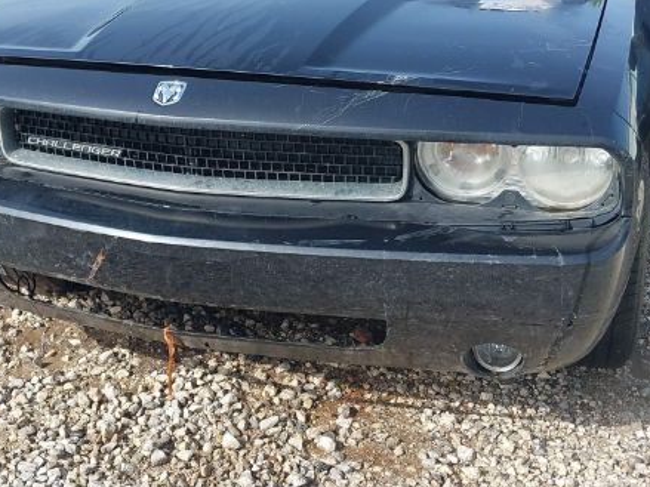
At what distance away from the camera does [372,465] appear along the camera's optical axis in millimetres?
2211

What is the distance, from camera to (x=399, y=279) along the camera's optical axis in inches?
71.7

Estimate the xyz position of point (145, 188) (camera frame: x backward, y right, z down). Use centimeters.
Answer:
(-199, -39, -12)

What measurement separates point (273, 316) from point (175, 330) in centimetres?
22

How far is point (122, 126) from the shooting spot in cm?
199

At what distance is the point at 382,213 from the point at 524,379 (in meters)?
0.96

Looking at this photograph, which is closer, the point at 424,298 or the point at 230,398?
the point at 424,298

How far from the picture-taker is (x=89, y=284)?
2020mm

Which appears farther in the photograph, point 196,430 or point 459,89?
point 196,430

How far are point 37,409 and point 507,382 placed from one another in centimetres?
126

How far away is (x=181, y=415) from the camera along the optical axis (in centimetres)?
235

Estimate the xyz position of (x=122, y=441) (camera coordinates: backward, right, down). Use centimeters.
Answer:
(-224, -50, 48)

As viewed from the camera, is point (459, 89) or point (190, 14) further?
point (190, 14)

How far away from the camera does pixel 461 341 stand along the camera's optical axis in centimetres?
193

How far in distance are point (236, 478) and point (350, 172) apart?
767mm

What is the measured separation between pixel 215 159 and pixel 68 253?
1.26 ft

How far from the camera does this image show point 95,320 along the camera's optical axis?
7.07 feet

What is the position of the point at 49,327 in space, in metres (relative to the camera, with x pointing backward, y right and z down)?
(-2.74, -0.83, 0.26)

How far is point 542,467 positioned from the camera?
2248mm

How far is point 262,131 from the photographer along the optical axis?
71.5 inches

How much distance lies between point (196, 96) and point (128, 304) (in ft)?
1.92
